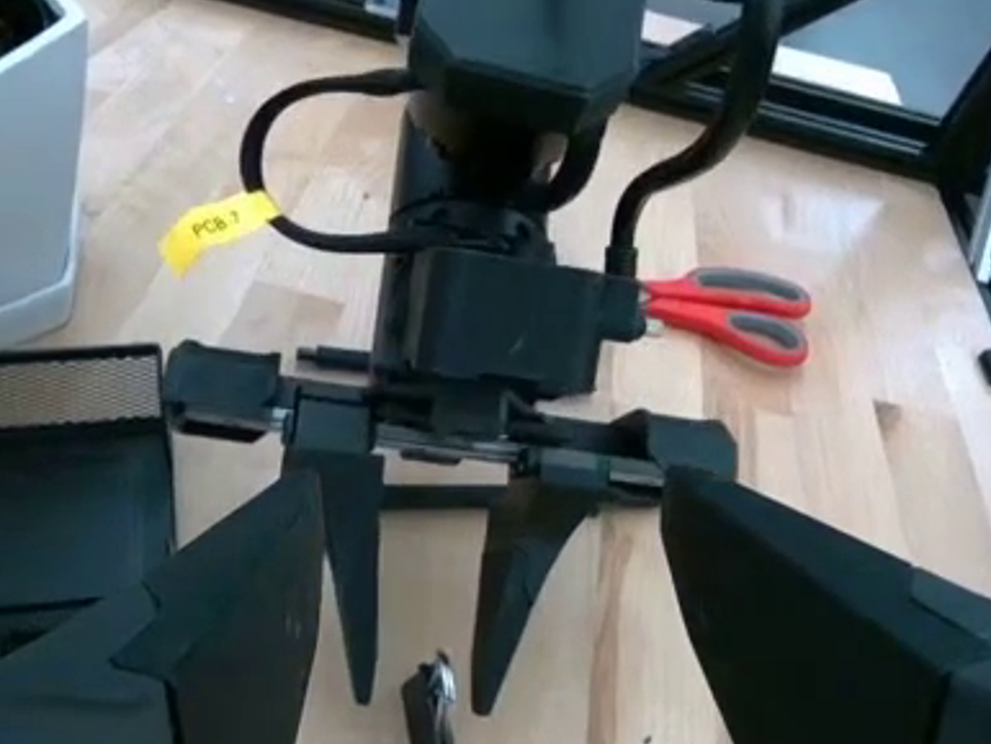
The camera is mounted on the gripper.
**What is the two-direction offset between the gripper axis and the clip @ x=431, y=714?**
Left 0.4 centimetres / down 15.8 centimetres.

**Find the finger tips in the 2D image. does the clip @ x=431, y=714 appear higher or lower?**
Lower.

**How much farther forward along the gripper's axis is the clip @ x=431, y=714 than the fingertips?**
About 12.7 centimetres.

